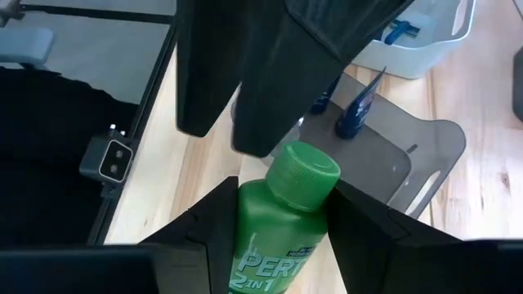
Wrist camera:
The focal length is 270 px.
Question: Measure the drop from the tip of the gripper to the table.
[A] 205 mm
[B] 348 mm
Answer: A

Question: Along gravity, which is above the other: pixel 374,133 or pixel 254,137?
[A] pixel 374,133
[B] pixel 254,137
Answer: B

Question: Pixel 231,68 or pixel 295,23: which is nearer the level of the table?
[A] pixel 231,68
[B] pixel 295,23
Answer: A

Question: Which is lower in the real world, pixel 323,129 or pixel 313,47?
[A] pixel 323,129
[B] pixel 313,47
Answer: A

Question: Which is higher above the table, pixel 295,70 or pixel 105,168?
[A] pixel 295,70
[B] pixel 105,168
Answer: A

